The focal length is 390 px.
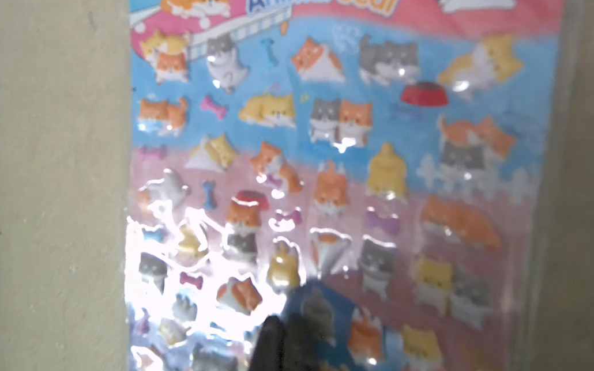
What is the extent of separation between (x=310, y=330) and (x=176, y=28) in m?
0.077

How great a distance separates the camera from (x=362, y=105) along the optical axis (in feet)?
0.275

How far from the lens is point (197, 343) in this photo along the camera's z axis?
0.363 ft

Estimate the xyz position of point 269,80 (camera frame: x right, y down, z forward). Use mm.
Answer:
(-7, -23, 89)

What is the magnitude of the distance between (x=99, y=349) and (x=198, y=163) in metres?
0.079

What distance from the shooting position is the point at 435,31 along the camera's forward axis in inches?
2.99

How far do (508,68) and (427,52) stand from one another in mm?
15

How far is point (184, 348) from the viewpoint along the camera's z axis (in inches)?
4.43

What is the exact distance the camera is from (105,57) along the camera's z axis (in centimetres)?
11.7

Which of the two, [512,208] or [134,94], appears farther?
[134,94]

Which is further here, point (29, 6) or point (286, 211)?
point (29, 6)

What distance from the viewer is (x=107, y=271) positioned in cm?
13.1

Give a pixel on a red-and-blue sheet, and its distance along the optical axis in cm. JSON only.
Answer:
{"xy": [336, 140], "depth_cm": 8.7}

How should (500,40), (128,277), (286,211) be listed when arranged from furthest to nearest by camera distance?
1. (128,277)
2. (286,211)
3. (500,40)

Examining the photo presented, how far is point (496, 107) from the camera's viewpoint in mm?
76

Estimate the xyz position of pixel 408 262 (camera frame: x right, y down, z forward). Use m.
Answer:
(0.024, 0.015, 0.088)

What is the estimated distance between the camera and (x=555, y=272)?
0.271 feet

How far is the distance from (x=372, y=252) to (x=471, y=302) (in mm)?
21
